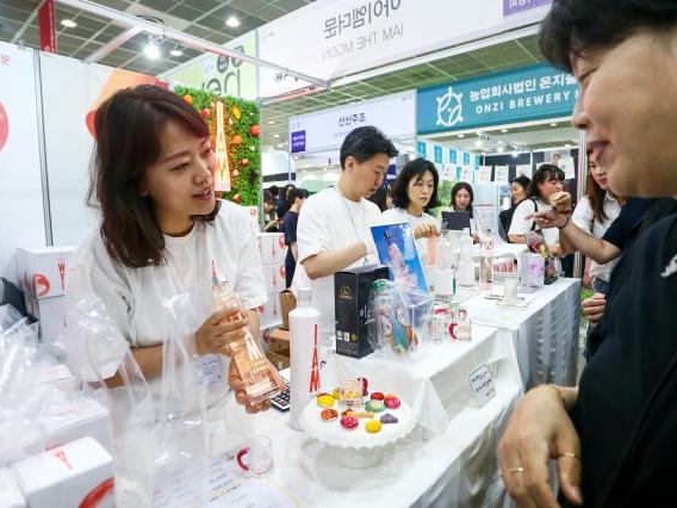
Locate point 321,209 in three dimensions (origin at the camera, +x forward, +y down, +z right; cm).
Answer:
(212, -23, -9)

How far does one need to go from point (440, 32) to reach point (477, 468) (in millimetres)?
2781

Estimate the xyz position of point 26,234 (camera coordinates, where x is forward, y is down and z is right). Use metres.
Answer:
(2.62, -0.12, -1.95)

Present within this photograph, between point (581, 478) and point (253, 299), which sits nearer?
point (581, 478)

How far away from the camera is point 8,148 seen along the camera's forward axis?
254cm

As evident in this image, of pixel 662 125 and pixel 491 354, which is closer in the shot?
pixel 662 125

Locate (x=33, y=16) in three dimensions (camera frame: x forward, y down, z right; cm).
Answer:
(633, -360, -460)

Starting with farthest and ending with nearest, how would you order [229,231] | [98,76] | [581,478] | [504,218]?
1. [504,218]
2. [98,76]
3. [229,231]
4. [581,478]

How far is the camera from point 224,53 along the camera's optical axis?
3.25 metres

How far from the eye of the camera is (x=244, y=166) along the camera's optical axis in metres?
4.08

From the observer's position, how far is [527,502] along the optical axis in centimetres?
70

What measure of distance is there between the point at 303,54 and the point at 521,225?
8.09 ft

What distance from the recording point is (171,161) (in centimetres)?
110

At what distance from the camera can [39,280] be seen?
92.7 inches

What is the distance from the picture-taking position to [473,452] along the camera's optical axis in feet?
3.62

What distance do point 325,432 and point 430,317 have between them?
1.95 ft

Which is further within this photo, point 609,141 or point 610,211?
point 610,211

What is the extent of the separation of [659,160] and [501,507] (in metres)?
1.19

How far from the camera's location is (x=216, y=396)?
1175 mm

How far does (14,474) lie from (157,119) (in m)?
0.83

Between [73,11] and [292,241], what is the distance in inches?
192

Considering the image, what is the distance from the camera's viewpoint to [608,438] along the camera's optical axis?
628 millimetres

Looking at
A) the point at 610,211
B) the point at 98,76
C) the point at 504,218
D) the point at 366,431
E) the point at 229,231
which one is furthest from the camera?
the point at 504,218
